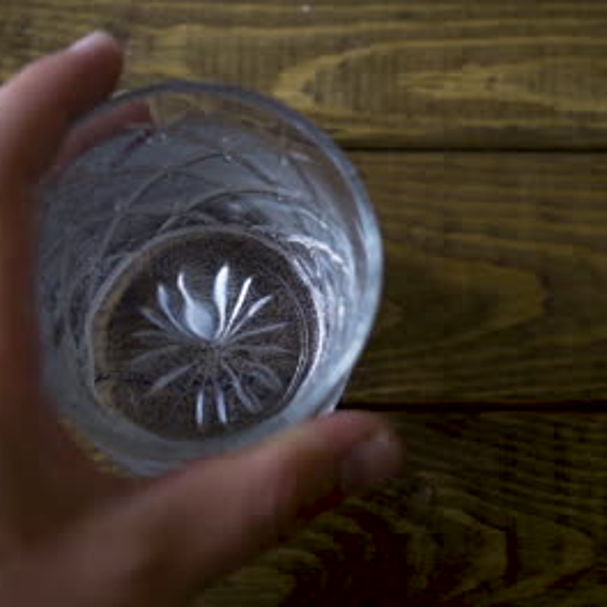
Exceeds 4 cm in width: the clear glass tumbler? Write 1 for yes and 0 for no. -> 1
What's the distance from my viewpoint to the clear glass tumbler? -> 33.8 cm
